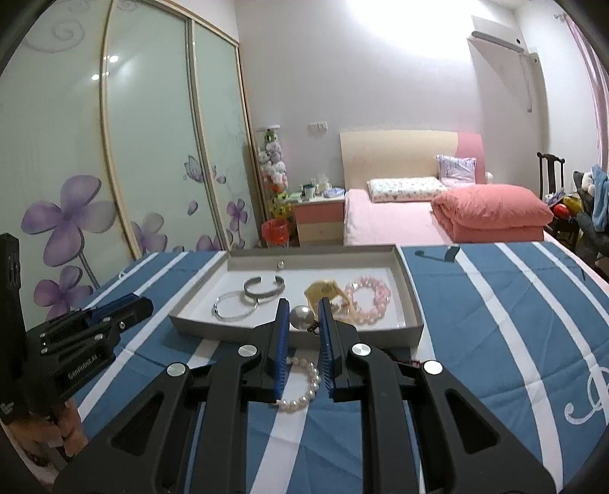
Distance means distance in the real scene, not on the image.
<question>Can you measure the point at <358, 87> to the point at <458, 168>?</question>
<answer>Approximately 1.2 m.</answer>
<question>Verify: the point at <452, 279> has smaller depth from the camera than the point at <358, 87>. (yes/no)</question>
<answer>Yes.</answer>
<question>Tell me how far into the scene the point at <340, 95> sits, measured from the camera.</question>
<answer>Roughly 1.8 m from the viewpoint.</answer>
